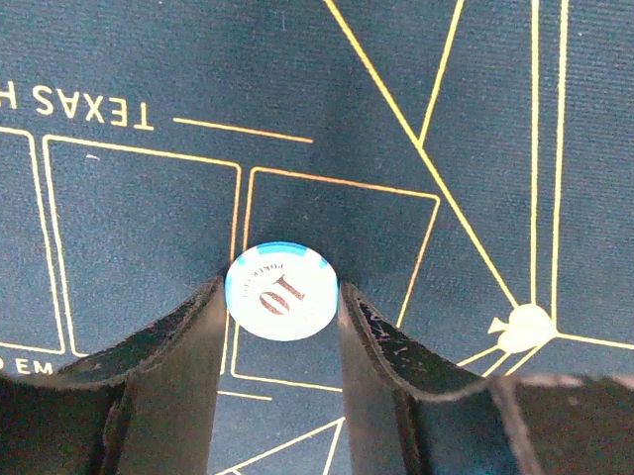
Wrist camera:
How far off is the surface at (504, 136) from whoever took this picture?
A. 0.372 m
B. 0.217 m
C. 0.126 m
C
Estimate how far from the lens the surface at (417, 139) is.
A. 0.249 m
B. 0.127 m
B
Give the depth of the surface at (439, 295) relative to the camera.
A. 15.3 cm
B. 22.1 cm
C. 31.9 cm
A
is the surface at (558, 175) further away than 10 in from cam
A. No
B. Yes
A
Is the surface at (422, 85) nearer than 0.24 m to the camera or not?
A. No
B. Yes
B
